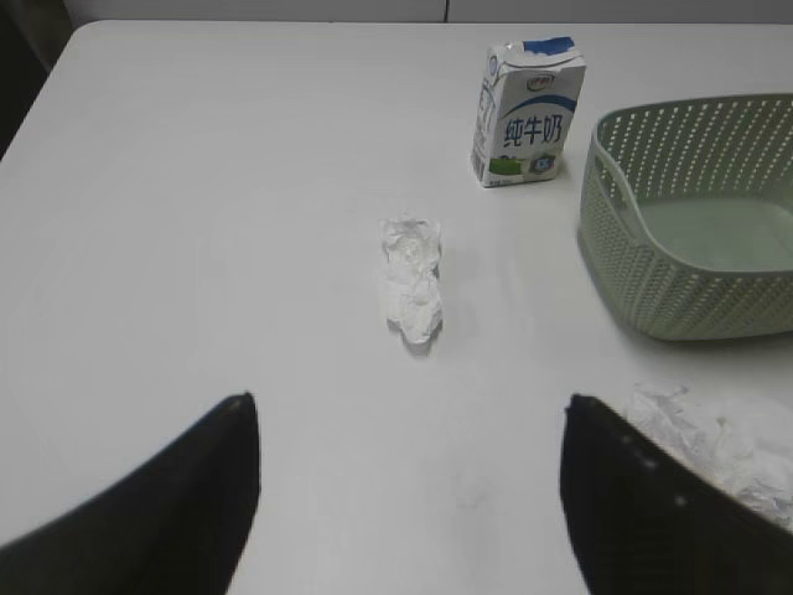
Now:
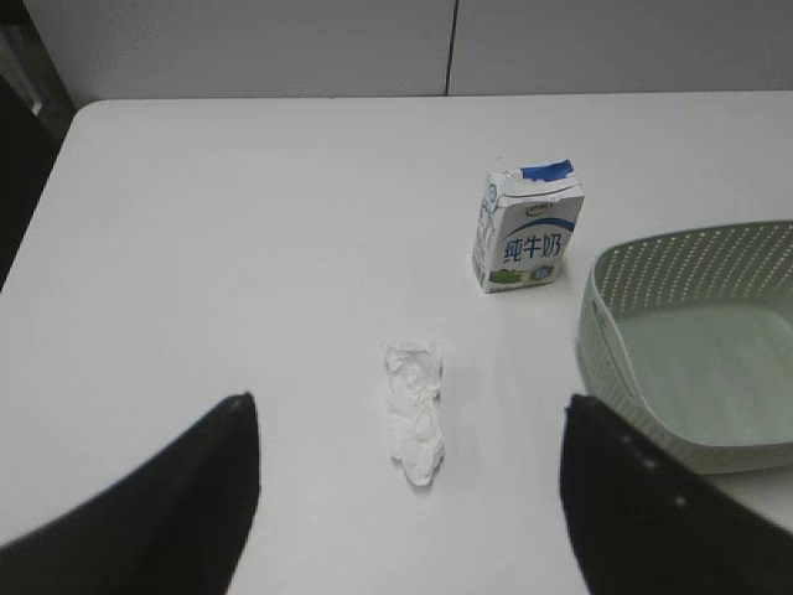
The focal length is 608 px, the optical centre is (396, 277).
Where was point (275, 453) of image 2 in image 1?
[267, 318]
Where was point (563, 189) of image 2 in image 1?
[564, 61]
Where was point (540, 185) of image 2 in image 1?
[542, 57]
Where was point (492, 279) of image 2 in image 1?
[492, 169]
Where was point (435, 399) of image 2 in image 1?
[433, 272]
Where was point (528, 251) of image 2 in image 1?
[529, 134]
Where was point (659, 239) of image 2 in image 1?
[662, 109]
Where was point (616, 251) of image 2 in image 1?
[619, 117]
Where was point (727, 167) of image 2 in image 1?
[725, 88]
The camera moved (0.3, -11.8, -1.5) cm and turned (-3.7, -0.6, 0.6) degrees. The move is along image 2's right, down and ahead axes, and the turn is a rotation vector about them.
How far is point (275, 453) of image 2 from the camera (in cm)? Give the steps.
Same point in image 1: (267, 318)
Lens distortion: small
Corrected for the turn = (267, 318) rotated by (3.7, 0.6, -0.6) degrees = (274, 280)
Shift in y = 280 - 453 = -173 px
Pixels from centre = 280 - 277 = 3 px
Depth = (focal length × move down - pixels from centre × move ahead) / shift = (608 × (-11.8) - 3 × (-1.5)) / (-173) = (-7174.4 - (-4.5)) / (-173) = -7169.9 / (-173) = 41.4 cm
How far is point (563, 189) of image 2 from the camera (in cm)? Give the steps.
Same point in image 1: (564, 61)
Lens distortion: small
Corrected for the turn = (564, 61) rotated by (3.7, 0.6, -0.6) degrees = (573, 13)
Shift in y = 13 - 189 = -176 px
Pixels from centre = 13 - 277 = -264 px
Depth = (focal length × move down - pixels from centre × move ahead) / shift = (608 × (-11.8) - (-264) × (-1.5)) / (-176) = (-7174.4 - 396) / (-176) = -7570.4 / (-176) = 43.0 cm
